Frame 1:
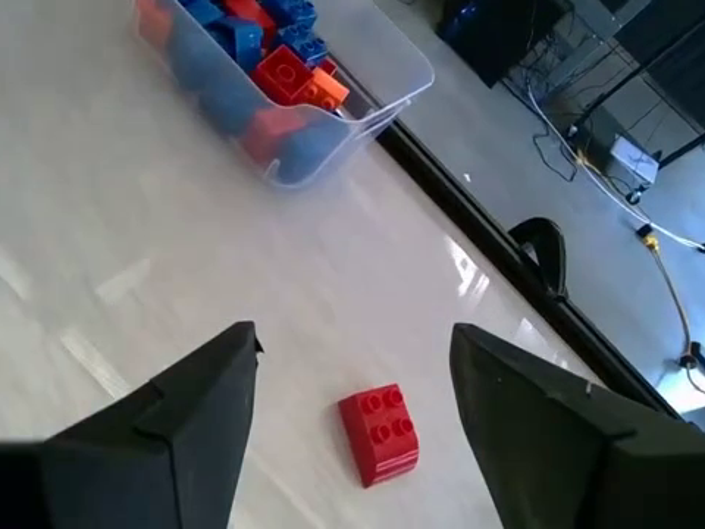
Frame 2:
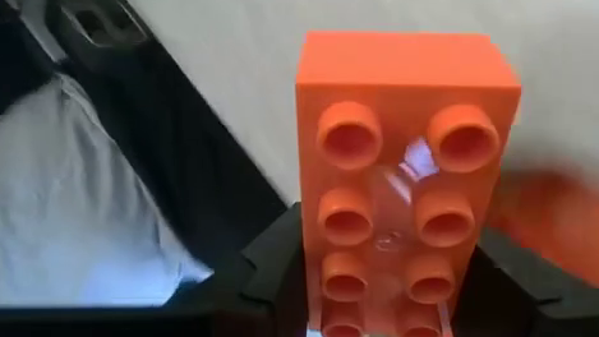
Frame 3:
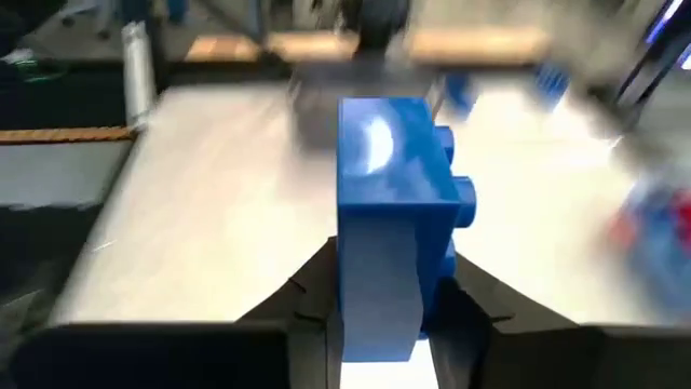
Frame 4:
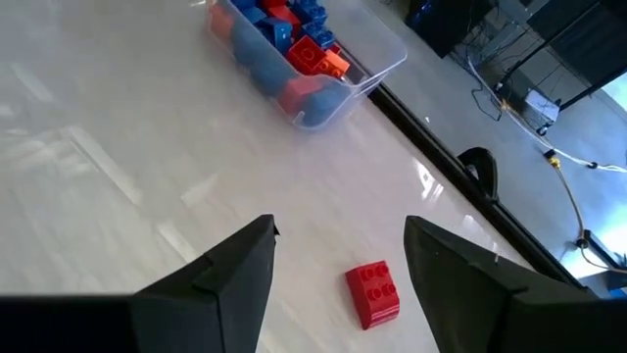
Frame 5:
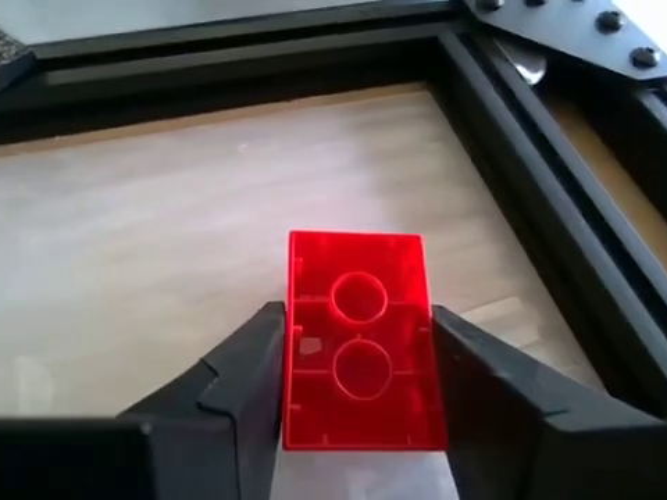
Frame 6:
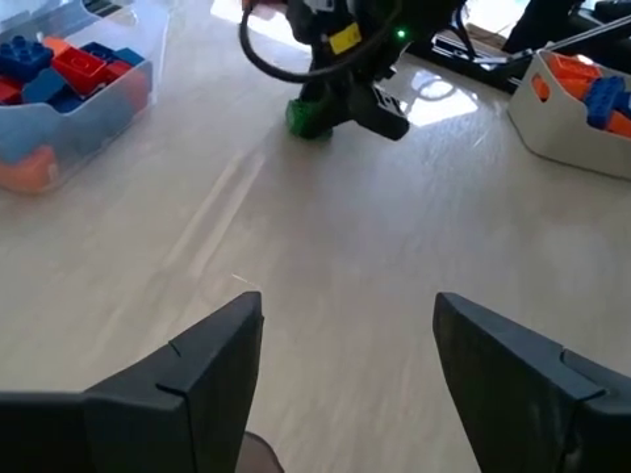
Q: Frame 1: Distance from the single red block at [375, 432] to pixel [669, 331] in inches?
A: 104.5 in
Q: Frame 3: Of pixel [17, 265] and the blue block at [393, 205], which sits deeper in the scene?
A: pixel [17, 265]
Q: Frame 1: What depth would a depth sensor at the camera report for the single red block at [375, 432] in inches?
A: 10.3 in
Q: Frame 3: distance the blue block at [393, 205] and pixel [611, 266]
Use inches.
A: 17.7 in
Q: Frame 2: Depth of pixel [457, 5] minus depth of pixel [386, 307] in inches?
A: 3.9 in
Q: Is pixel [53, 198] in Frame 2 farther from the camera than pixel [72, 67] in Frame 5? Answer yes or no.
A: yes
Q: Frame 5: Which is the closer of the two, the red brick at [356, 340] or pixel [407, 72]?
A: the red brick at [356, 340]
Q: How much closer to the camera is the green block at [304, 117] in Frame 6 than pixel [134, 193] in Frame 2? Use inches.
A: 4.2 in
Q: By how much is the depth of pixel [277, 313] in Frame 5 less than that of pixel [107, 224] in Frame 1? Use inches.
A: 6.3 in
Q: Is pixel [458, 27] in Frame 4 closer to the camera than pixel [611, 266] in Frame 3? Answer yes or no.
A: no
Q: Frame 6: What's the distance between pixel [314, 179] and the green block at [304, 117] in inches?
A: 2.8 in
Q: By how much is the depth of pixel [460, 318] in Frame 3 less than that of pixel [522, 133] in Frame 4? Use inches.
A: 98.5 in
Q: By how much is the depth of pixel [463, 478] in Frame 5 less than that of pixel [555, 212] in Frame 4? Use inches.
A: 84.0 in
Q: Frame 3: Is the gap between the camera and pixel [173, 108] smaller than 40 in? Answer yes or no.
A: yes
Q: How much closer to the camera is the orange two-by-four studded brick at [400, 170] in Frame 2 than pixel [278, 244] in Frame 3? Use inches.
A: 13.2 in
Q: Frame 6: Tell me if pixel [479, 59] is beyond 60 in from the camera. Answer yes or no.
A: no
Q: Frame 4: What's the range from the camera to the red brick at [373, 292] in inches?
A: 10.2 in
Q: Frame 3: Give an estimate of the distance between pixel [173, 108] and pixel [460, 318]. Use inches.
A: 23.9 in
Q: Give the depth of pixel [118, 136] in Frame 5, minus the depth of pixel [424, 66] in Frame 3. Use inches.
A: -20.8 in
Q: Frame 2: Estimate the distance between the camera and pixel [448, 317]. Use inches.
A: 3.4 in
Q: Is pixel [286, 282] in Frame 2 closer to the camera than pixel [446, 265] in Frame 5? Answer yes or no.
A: yes
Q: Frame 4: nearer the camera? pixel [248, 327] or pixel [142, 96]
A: pixel [248, 327]
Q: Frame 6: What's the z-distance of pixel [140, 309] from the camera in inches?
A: 10.8 in
